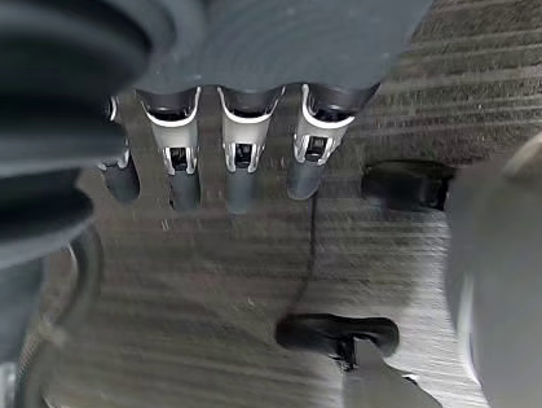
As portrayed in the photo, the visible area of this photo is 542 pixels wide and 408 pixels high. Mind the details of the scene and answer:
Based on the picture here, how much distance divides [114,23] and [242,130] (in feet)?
0.38

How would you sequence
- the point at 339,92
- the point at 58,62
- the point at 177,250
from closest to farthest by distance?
the point at 58,62, the point at 339,92, the point at 177,250

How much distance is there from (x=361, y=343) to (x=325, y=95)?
514 mm

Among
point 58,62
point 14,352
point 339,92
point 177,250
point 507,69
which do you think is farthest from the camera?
point 177,250

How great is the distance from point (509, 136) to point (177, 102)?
1.796 ft

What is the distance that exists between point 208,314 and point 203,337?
6.0 centimetres

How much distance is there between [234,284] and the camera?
73.1cm

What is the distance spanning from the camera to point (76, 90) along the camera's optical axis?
0.06m

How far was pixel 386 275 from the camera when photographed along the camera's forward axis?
2.171 ft

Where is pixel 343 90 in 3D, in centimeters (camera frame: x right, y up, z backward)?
(2.3, 3.6, -14.5)

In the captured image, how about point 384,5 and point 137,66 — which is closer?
point 137,66

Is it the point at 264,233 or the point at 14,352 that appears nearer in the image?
the point at 14,352

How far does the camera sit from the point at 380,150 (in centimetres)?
62.4

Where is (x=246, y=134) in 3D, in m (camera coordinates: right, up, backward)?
(-0.011, 0.029, -0.176)

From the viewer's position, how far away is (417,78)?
593mm

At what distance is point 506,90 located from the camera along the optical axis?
1.894 ft

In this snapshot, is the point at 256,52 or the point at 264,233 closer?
the point at 256,52

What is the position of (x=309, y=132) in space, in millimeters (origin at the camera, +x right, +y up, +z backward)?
(14, 27, -167)

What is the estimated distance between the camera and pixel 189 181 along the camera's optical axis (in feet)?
0.75

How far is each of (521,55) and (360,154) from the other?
0.21 meters

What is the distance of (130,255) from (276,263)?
0.978ft

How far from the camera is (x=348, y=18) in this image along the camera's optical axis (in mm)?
92

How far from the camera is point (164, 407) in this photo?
880 millimetres
